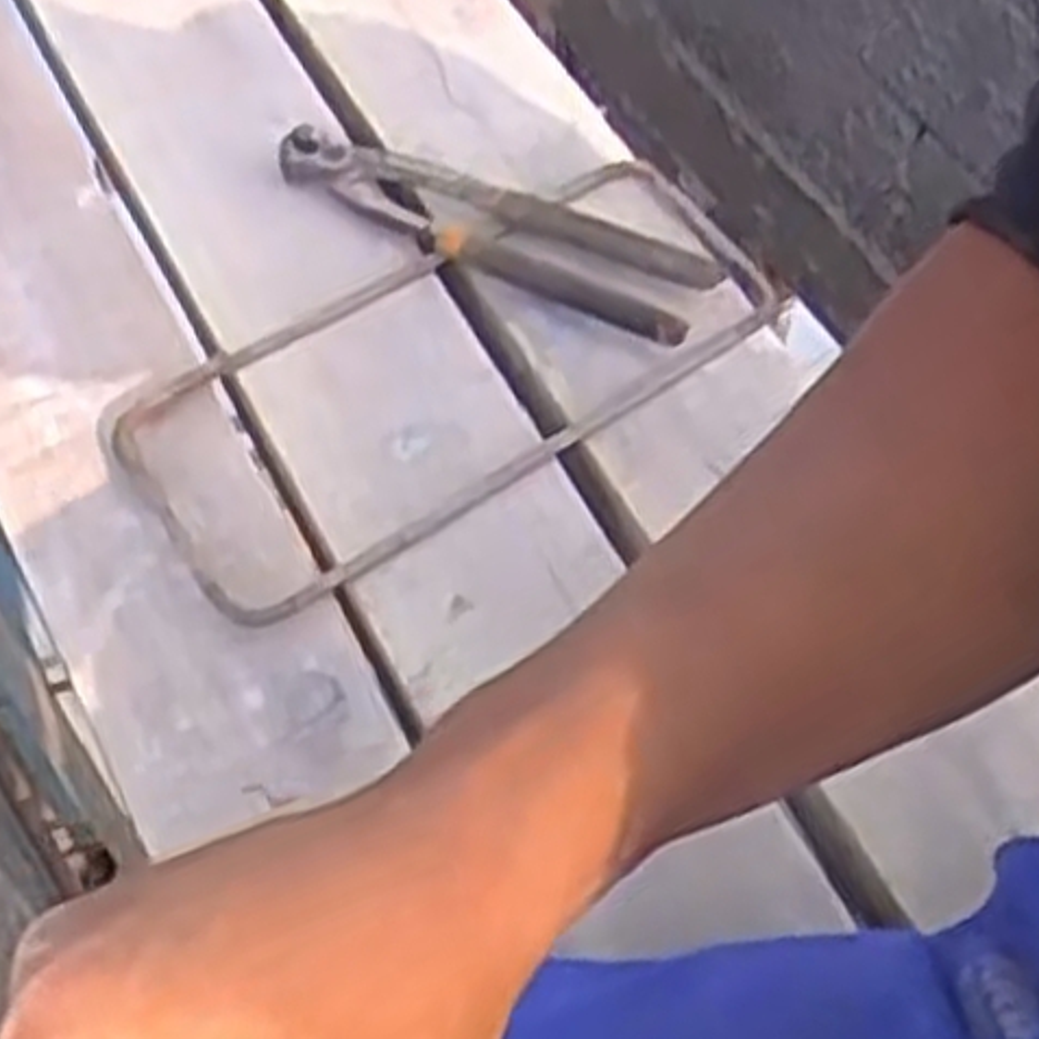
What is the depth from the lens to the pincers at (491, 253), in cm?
81.0
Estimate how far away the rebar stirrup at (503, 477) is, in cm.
76.9
